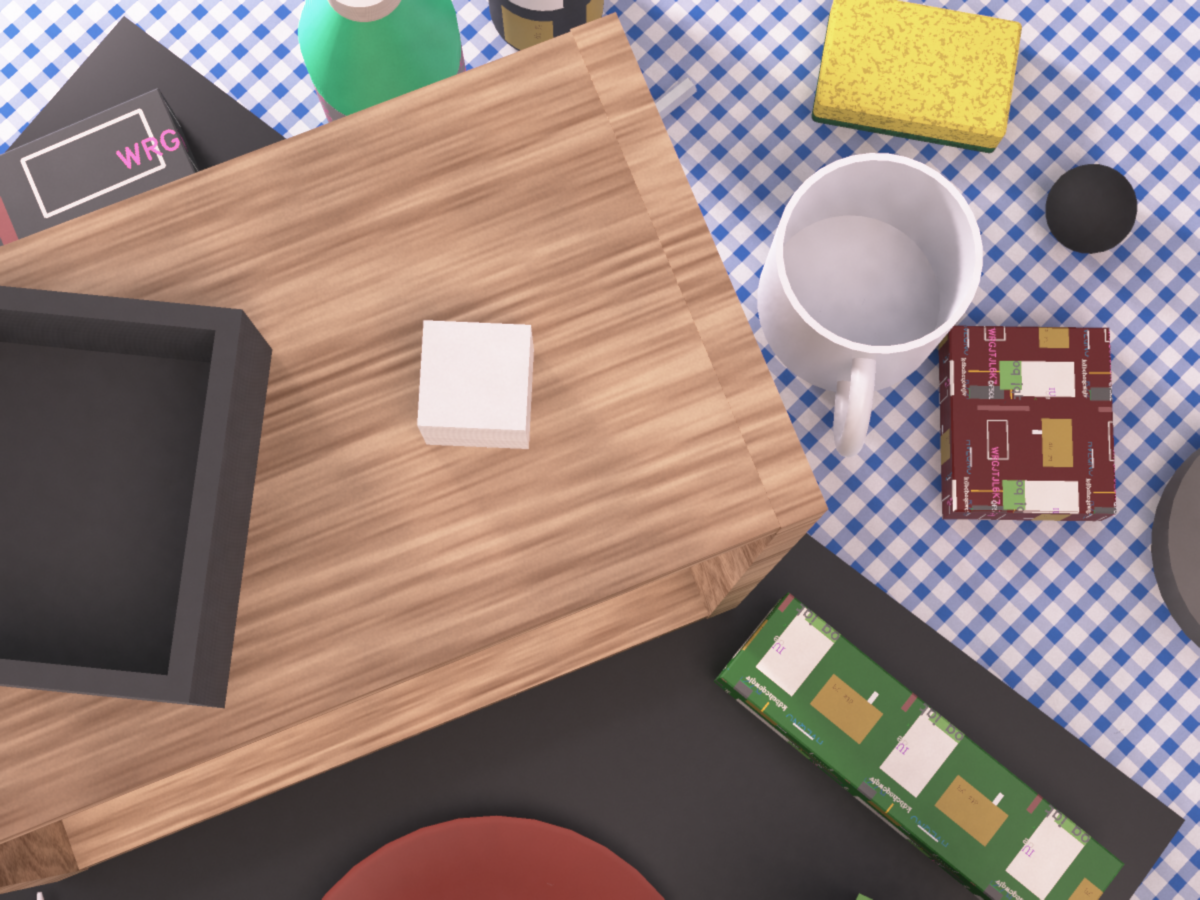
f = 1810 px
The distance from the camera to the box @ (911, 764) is 74.3 centimeters.
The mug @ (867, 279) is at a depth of 81.8 centimeters.
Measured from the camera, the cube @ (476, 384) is 46.9 centimeters away.
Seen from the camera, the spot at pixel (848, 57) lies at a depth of 81.4 centimeters.
